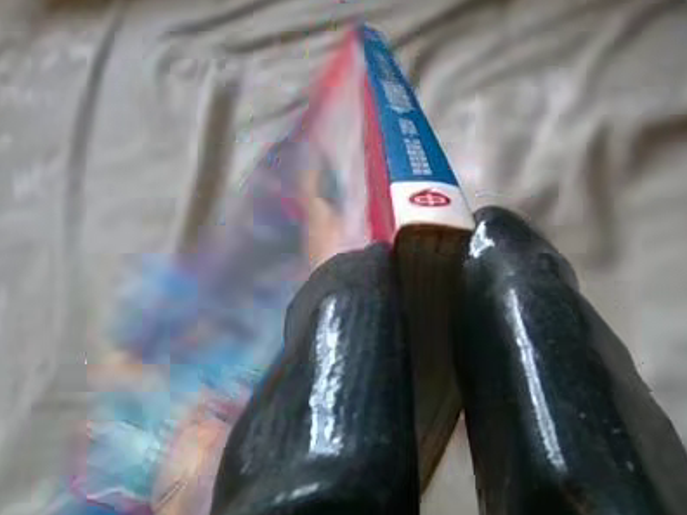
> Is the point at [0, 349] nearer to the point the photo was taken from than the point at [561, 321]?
no
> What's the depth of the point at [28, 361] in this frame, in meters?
0.503m
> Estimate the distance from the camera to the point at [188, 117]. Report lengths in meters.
0.644m
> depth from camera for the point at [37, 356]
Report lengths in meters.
0.503m
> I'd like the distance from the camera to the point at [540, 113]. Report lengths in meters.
0.476m
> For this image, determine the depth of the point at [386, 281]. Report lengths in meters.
0.077m
